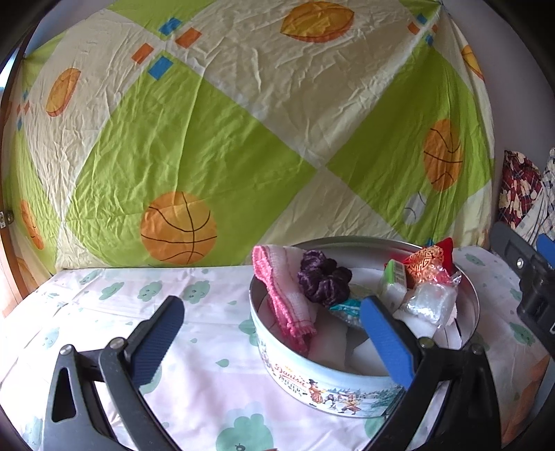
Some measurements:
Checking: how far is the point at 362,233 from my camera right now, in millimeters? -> About 387mm.
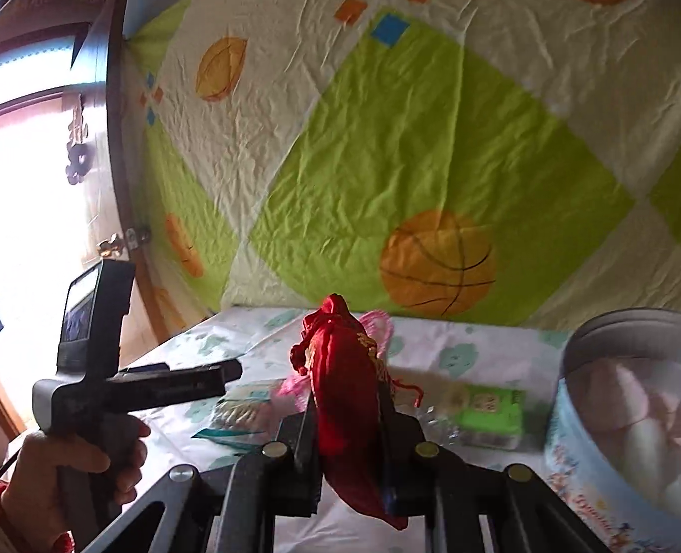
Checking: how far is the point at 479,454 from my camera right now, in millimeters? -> About 184mm.
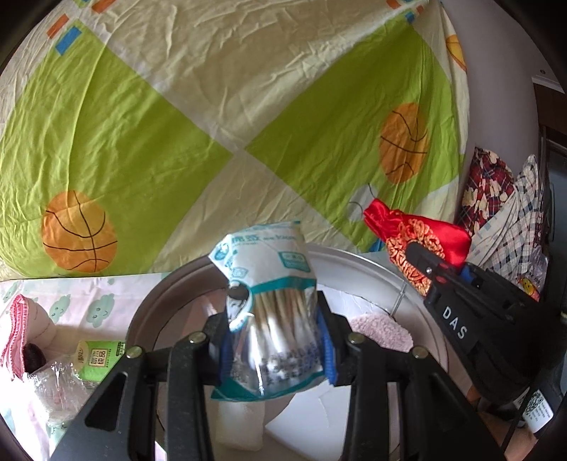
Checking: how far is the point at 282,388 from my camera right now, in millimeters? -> About 74mm.
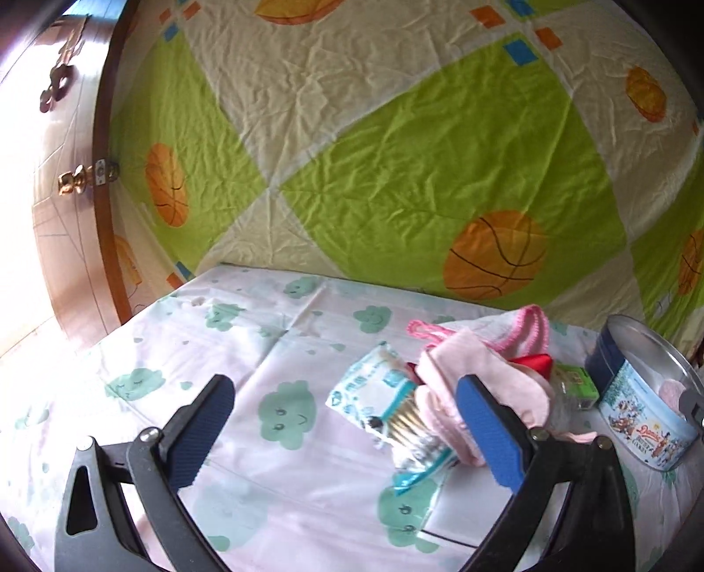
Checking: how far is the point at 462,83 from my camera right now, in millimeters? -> About 215mm.
